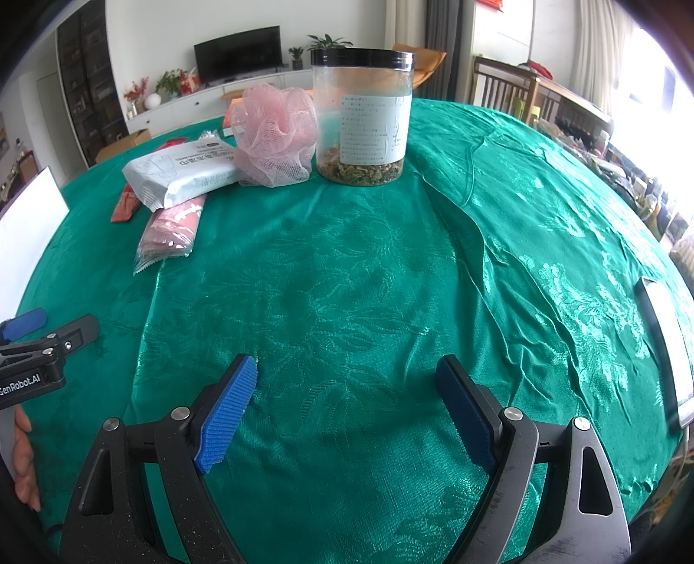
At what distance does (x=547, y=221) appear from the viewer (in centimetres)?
20.3

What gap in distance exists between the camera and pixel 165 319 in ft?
0.45

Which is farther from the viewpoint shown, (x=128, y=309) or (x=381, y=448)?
(x=128, y=309)

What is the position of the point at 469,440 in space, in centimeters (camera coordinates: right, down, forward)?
(4.3, 5.2, 7.3)

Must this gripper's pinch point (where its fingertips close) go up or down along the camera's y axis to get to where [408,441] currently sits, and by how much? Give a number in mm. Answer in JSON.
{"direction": "down", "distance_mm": 30}

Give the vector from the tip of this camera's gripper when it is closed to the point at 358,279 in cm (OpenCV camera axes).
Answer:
(0.7, -4.1, 2.8)

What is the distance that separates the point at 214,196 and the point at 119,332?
0.491 feet

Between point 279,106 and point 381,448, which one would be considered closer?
point 381,448

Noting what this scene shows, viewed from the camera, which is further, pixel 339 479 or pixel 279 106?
pixel 279 106

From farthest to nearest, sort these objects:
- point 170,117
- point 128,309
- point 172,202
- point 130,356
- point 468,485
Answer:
point 170,117
point 172,202
point 128,309
point 130,356
point 468,485

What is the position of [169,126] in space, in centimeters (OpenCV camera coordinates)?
(-184.8, -169.7, 200.7)

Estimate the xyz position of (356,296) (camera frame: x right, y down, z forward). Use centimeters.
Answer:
(0.7, 0.5, 14.9)

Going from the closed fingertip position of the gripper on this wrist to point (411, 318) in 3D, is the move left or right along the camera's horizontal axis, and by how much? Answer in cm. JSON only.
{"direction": "right", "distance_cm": 3.5}

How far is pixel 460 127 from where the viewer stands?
0.36 m

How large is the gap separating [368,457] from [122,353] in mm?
153

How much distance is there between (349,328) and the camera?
13.6cm

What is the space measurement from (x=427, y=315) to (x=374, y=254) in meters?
0.05

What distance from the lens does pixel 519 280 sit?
6.08 inches

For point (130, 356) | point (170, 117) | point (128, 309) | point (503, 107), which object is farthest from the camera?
point (170, 117)

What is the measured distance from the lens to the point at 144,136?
73.40 inches

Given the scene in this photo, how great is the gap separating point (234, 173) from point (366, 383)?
20.6 centimetres

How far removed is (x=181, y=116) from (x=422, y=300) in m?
3.06

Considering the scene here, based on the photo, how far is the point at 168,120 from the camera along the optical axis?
195.6 centimetres

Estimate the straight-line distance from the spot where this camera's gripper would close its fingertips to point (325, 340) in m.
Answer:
0.01

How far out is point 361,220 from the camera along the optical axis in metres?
0.19

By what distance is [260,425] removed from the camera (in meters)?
0.10

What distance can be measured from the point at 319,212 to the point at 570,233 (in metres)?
0.25
